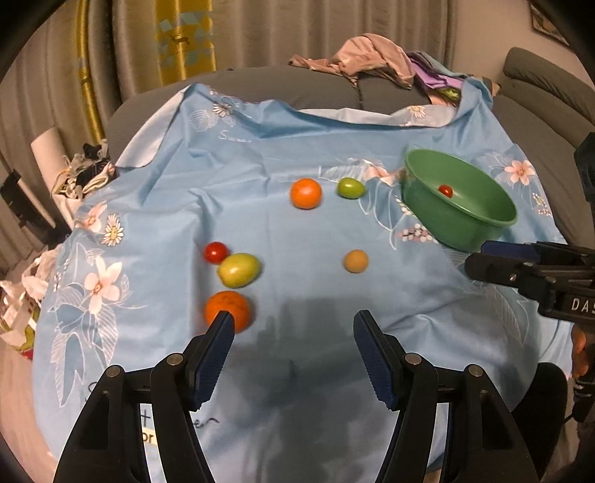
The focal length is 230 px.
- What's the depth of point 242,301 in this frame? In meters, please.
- ~0.201 m
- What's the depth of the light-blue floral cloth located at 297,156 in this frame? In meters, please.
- ~0.442 m
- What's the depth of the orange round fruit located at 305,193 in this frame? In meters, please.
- ~0.311 m
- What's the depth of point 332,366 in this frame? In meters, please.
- ~0.181 m
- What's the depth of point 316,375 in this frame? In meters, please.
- ~0.176 m
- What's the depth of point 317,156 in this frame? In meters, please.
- ~0.445 m
